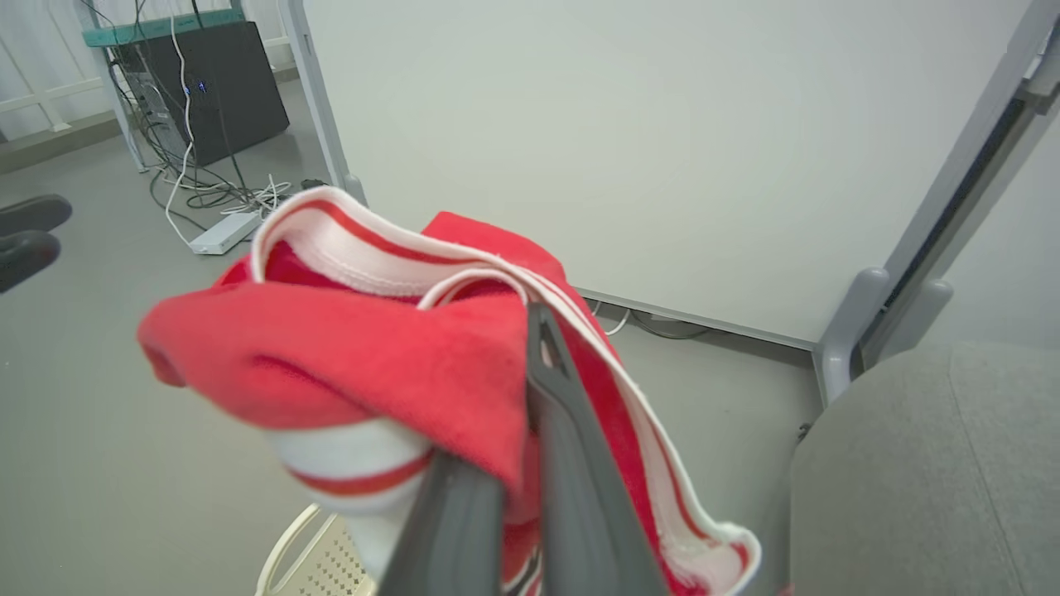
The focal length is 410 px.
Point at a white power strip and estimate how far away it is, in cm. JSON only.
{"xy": [233, 228], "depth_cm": 114.1}
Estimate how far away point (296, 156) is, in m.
1.624
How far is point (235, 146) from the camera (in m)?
1.668
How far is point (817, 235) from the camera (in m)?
0.566
